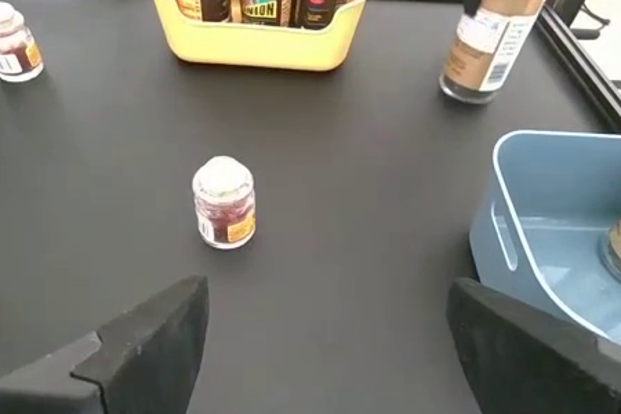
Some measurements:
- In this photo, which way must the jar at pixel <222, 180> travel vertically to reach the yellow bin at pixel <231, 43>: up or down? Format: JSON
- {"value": "up"}
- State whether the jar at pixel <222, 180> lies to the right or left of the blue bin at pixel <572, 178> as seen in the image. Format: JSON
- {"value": "left"}
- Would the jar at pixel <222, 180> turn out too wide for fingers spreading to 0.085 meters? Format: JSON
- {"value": false}
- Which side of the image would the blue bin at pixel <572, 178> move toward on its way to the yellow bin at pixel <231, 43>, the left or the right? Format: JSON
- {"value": "left"}
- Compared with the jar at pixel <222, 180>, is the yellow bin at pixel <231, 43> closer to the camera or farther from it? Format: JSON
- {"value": "farther"}
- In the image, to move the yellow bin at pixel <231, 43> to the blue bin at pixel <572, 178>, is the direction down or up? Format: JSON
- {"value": "down"}
